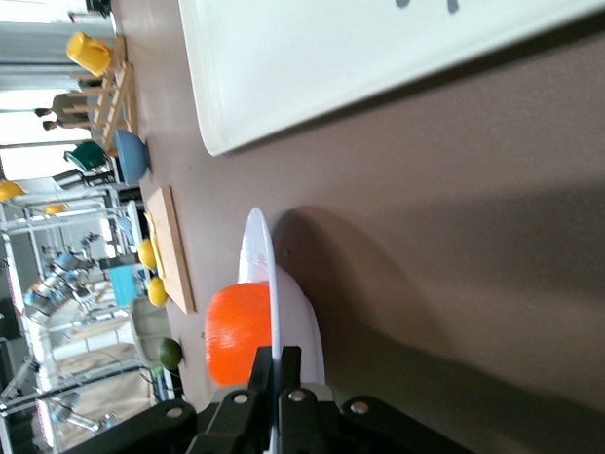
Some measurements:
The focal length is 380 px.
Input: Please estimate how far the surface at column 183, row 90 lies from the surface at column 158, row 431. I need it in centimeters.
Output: About 44.4 centimeters
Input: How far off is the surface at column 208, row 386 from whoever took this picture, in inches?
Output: About 28.6 inches
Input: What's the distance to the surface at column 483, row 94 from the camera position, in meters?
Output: About 0.115 meters
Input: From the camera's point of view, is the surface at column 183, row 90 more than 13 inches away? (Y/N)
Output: Y
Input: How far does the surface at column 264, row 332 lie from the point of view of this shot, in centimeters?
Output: About 19.3 centimeters
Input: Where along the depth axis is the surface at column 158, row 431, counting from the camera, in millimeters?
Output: About 100 millimeters
